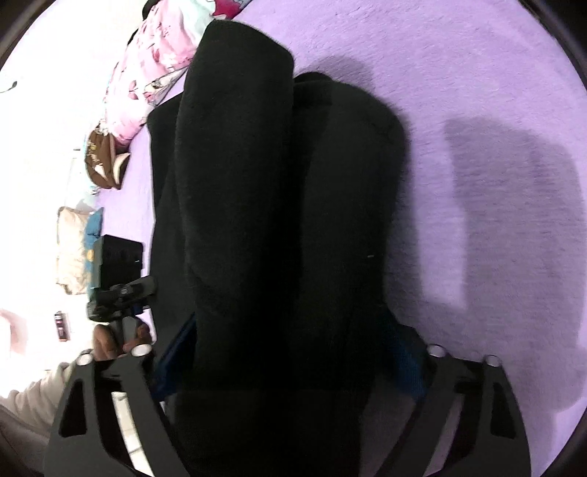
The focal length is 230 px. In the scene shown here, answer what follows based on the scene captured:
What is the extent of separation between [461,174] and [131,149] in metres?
0.952

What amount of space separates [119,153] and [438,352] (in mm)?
1029

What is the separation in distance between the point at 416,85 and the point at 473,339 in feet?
0.483

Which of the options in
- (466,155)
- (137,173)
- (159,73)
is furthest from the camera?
(137,173)

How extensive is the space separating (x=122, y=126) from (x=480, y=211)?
0.962 m

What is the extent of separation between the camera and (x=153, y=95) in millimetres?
446

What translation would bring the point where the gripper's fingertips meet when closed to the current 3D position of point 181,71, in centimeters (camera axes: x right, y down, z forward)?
(-27.6, -47.6, 26.1)

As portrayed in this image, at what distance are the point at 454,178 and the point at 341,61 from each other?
4.96 inches

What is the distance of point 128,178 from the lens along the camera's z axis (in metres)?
0.636

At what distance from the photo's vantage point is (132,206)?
0.553 m

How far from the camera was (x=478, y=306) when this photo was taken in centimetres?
7.7

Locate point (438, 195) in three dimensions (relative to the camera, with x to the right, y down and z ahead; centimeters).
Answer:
(7.4, -2.5, 9.4)

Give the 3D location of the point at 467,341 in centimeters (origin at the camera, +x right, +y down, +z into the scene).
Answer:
(8.8, 4.7, 7.9)

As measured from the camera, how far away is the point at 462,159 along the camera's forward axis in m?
0.083

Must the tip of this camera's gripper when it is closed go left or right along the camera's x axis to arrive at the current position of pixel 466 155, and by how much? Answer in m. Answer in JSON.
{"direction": "right", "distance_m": 0.088}

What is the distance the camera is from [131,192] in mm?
579

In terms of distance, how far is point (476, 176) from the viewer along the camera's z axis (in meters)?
0.078

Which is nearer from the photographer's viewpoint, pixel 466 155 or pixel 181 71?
pixel 466 155

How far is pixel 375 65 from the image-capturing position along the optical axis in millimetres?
113

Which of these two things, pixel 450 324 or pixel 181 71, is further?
pixel 181 71

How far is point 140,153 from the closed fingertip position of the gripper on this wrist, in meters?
0.706

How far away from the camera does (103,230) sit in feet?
3.363

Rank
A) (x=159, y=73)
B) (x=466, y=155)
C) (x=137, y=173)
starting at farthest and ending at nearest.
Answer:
1. (x=137, y=173)
2. (x=159, y=73)
3. (x=466, y=155)

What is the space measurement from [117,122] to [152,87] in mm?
309

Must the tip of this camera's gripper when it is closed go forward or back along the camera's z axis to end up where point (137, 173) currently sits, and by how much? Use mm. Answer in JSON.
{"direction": "forward", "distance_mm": 415}

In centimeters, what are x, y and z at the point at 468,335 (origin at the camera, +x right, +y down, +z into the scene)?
(8.8, 4.4, 7.9)
